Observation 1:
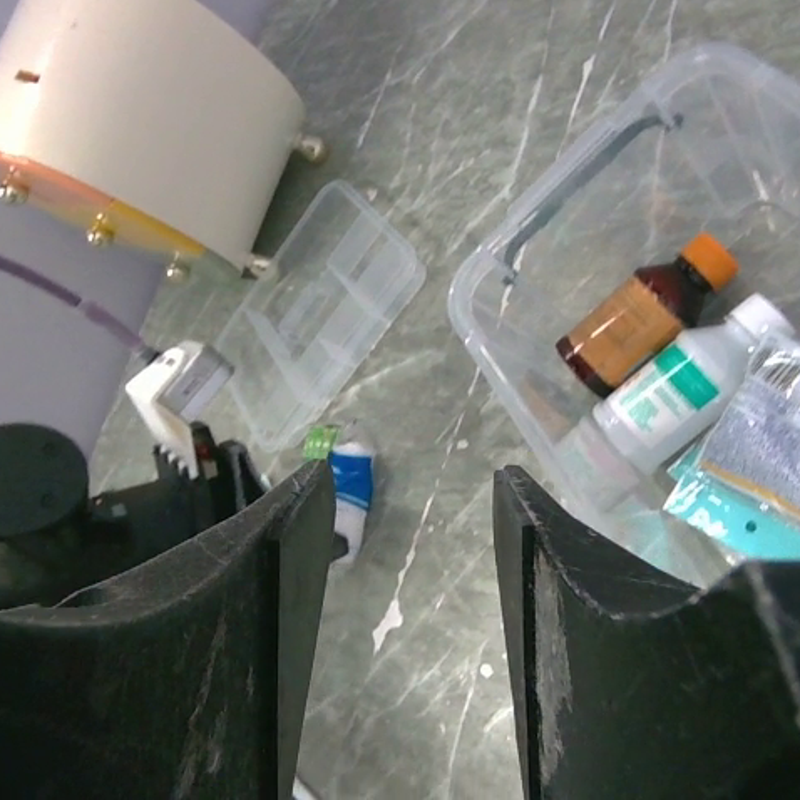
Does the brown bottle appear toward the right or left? Right.
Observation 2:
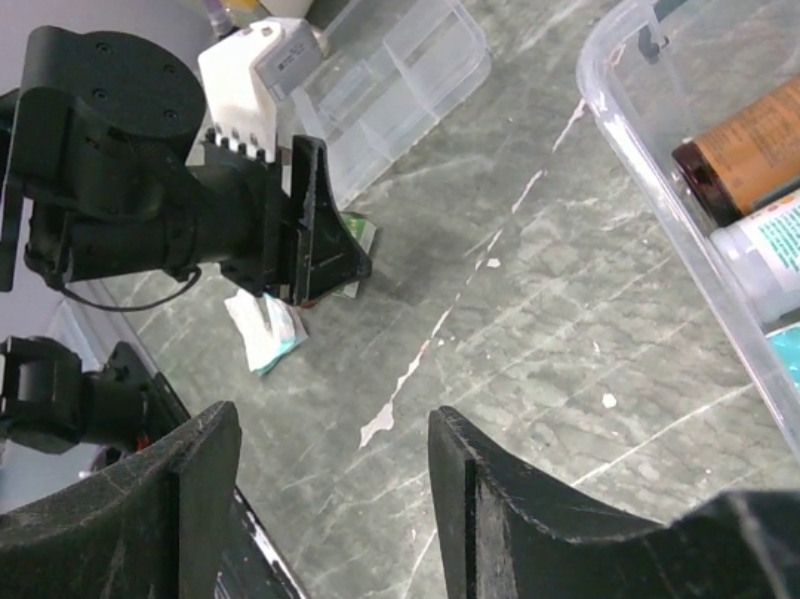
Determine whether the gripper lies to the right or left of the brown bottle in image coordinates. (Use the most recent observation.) Left.
